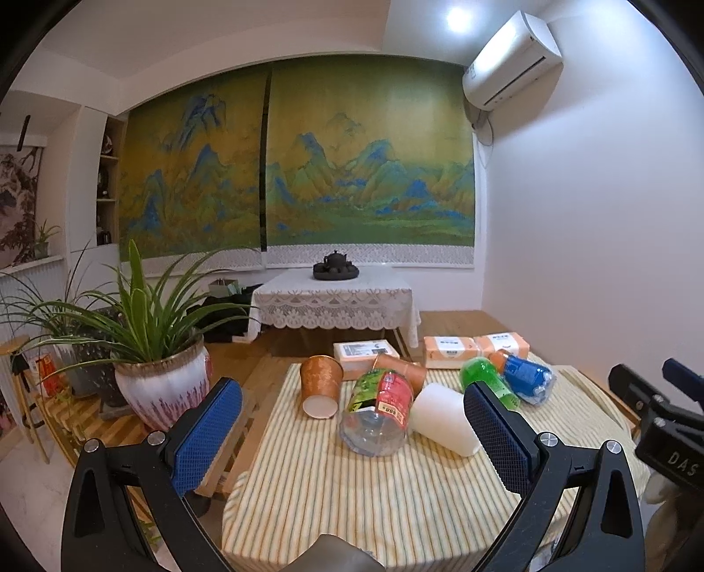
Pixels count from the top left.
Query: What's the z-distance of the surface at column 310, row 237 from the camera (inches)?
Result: The depth is 71 in.
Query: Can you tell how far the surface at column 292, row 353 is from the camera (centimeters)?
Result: Its depth is about 128 cm.
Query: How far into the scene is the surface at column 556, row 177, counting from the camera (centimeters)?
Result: Estimated at 94 cm.
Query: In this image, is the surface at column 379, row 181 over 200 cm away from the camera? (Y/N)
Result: N
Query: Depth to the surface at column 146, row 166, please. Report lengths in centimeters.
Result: About 158 cm from the camera.
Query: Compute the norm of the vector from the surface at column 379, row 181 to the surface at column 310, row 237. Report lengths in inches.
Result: Looks like 24 in.
